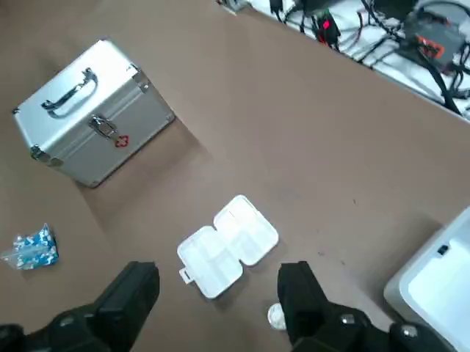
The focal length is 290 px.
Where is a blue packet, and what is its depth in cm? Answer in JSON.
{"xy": [29, 248], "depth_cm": 56.2}
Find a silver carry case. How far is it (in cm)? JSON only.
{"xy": [92, 111], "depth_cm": 50.3}
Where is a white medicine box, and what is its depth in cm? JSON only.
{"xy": [228, 246], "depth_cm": 48.0}
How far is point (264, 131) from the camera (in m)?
0.570
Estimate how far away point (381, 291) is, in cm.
40.7
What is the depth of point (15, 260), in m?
0.571
